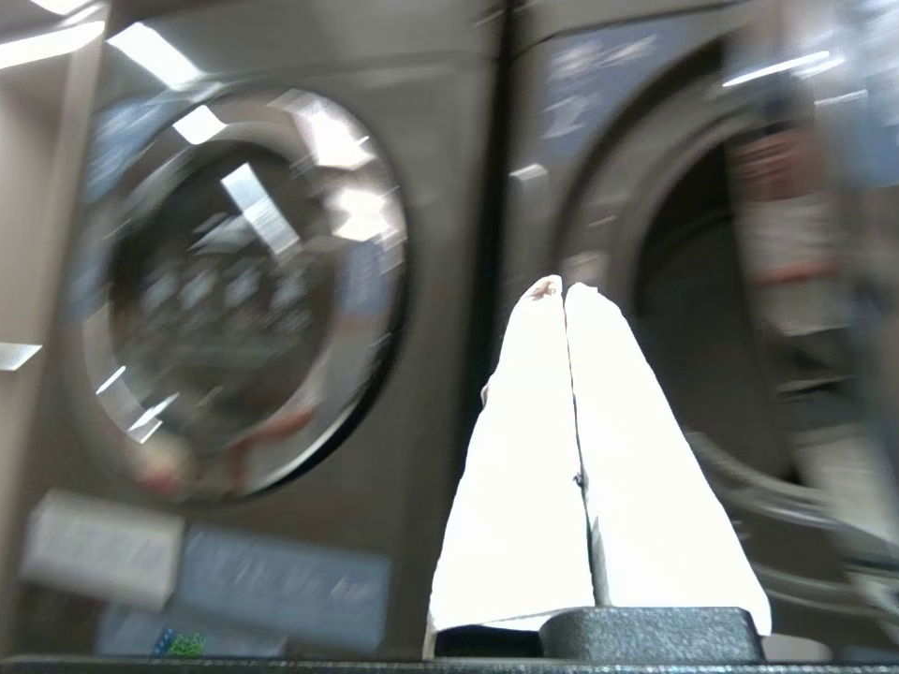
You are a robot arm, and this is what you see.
the blue label at pixel [304, 591] width, estimated: 10 centimeters
the washer at pixel [246, 443] camera distance: 80 centimeters
measured depth of the blue label at pixel [304, 591]: 72 centimeters
